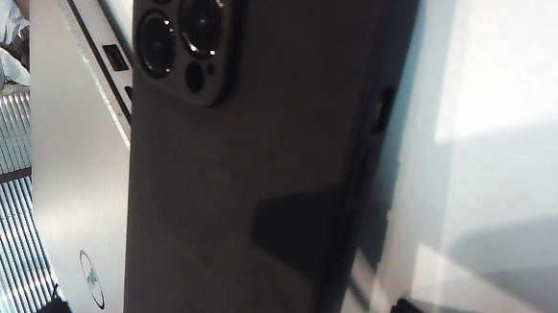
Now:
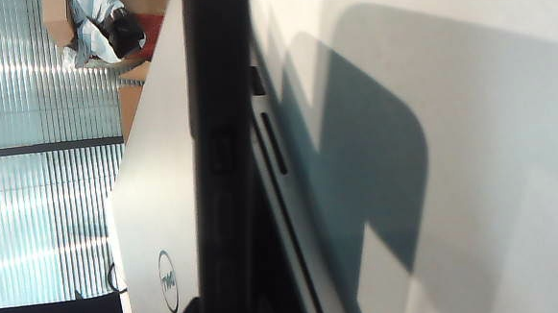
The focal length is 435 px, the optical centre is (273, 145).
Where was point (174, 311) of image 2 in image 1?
[102, 307]
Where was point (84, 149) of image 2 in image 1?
[19, 180]
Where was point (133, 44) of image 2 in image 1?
hidden
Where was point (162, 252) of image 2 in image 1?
[81, 252]
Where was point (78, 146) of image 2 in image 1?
[10, 178]
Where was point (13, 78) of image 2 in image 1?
out of view
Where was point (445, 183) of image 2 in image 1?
hidden
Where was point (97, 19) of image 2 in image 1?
[5, 42]
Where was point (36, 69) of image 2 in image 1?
out of view
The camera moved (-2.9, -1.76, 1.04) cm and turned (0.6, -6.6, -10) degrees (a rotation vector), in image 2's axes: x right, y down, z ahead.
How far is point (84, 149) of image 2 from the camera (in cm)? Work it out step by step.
Match in image 1: (19, 180)
Lens distortion: small
With the camera's turn undone = (19, 180) rotated by (-0.6, 6.6, 10) degrees = (80, 145)
Parallax in x = 80 - 84 = -4 px, too small to triangulate
Depth by eye ~ 215.7 cm
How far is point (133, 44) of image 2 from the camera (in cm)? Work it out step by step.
Match in image 1: hidden, so can't triangulate
Depth by eye ~ 144.1 cm
